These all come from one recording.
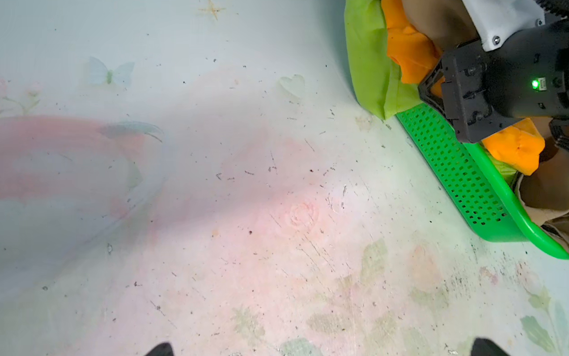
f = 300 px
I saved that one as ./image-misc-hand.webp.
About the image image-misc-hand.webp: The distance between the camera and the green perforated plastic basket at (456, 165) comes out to 337 millimeters.
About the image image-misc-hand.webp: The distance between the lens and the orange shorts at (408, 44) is 261 millimeters.
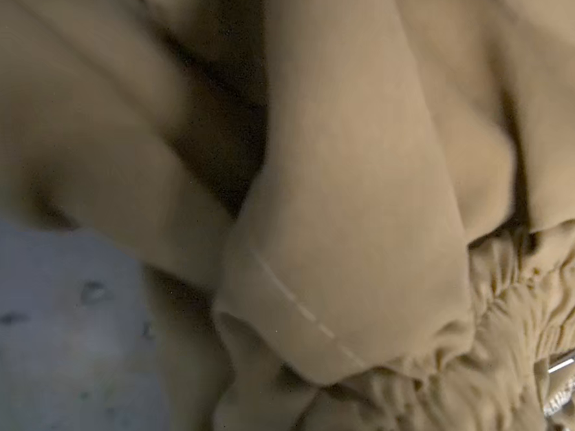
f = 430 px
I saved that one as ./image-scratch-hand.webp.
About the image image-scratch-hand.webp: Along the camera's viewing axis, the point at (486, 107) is 86 millimeters out.
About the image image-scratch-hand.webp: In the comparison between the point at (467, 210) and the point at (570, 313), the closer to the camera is the point at (467, 210).
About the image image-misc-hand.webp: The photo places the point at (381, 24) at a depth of 309 millimeters.
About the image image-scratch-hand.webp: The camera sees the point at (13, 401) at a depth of 74 millimeters.
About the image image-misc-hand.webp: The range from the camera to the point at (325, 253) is 313 millimeters.
